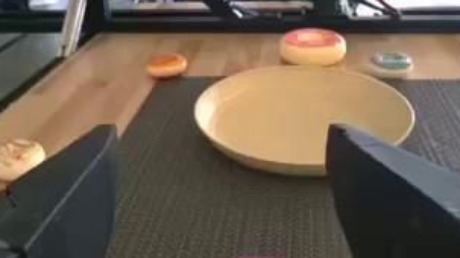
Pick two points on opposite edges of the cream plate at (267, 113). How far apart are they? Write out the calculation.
True span ≈ 19.1 cm
Edge pixels: (196, 121), (413, 121)
Apparent span = 413 - 196 = 217 px
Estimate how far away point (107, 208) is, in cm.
9.3
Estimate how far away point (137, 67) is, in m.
0.65
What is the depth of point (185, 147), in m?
0.46
